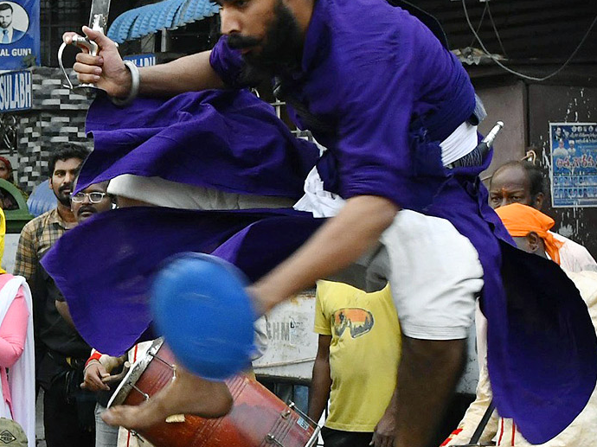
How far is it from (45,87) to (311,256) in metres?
12.8

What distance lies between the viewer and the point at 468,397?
6.14 metres

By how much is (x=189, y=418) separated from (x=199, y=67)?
5.63 ft

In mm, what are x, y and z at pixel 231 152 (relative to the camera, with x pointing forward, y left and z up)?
(3658, 167, 177)

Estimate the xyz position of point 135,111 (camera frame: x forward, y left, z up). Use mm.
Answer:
(3692, 410, 281)

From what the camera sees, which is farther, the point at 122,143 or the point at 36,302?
the point at 36,302

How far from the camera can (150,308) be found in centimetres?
309

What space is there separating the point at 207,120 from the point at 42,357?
343 cm

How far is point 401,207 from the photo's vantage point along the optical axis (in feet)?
10.2

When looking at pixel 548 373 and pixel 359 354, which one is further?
pixel 359 354

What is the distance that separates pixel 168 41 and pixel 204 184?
13.4 meters

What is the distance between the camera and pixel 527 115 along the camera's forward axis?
9.32 m

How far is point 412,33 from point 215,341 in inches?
37.4

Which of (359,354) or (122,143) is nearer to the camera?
(122,143)

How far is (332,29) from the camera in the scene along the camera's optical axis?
3184 mm

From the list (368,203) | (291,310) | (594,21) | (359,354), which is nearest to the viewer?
(368,203)

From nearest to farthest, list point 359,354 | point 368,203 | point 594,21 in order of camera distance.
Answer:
point 368,203
point 359,354
point 594,21

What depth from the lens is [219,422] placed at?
16.8ft

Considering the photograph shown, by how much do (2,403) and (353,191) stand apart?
3.66 meters

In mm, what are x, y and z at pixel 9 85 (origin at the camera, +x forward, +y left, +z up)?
(15727, 3094, 1484)

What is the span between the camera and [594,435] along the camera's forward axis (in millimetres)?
5301

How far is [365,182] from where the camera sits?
9.94 ft

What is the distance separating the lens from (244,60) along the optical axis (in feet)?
11.0
